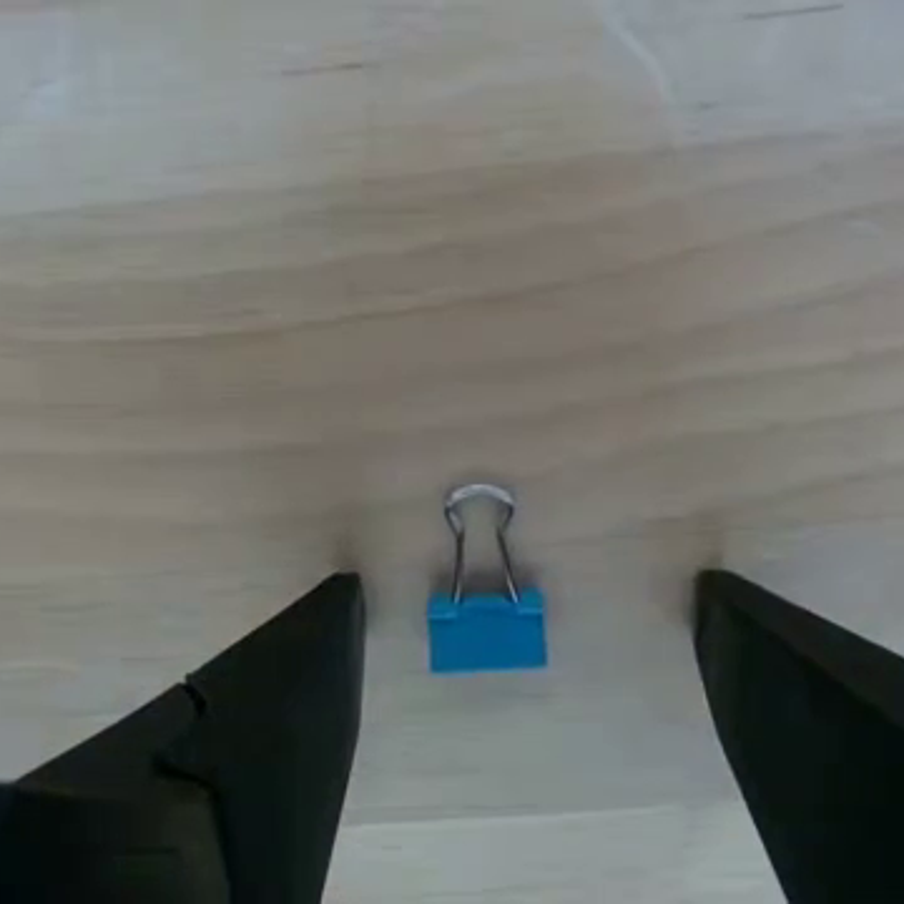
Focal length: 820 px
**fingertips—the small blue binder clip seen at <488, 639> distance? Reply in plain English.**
Right now, the small blue binder clip seen at <488, 639> is 1.2 centimeters from the gripper tips.

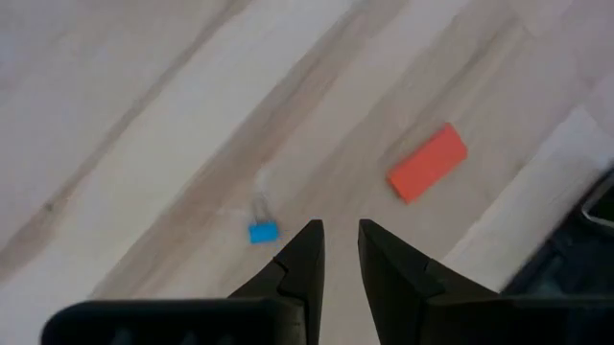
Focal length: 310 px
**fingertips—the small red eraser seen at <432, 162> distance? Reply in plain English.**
Right now, the small red eraser seen at <432, 162> is 8.9 centimeters from the gripper tips.

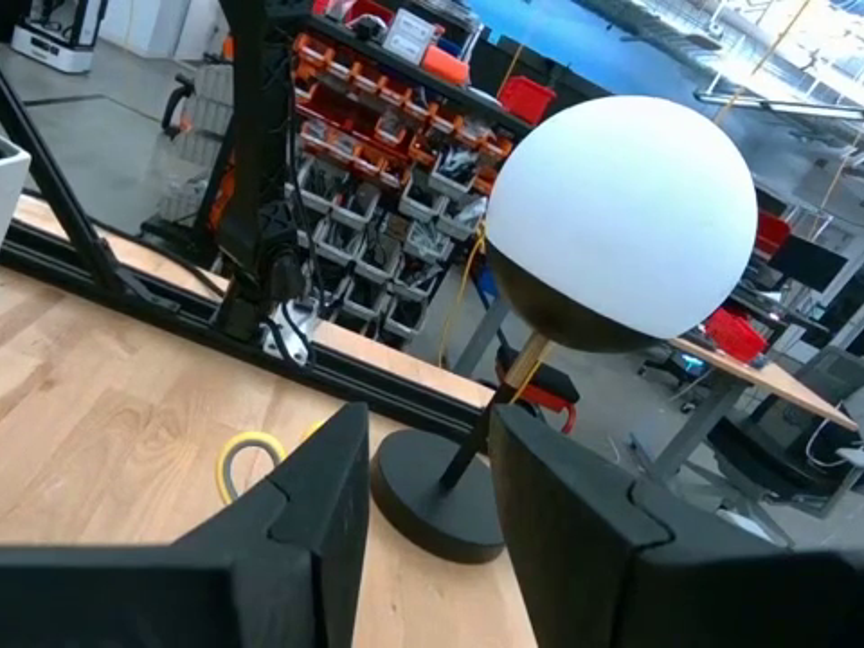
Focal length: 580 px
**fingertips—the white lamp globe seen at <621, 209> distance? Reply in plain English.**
Right now, the white lamp globe seen at <621, 209> is 34.5 centimeters from the gripper tips.

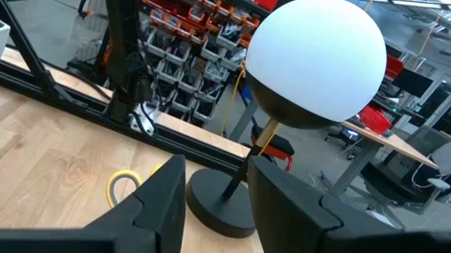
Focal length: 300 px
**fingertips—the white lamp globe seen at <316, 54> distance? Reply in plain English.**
Right now, the white lamp globe seen at <316, 54> is 34.6 centimeters from the gripper tips.

